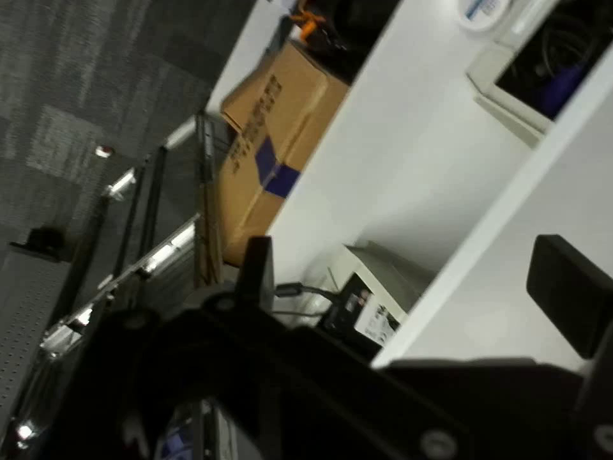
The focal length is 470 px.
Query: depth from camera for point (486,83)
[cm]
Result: 52.1
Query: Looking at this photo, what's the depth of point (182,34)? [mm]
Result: 1471
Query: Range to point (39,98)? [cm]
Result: 150.4
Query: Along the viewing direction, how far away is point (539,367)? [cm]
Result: 9.2
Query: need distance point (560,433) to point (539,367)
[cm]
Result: 1.9
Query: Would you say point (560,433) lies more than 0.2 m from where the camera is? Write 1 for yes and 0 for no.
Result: 0
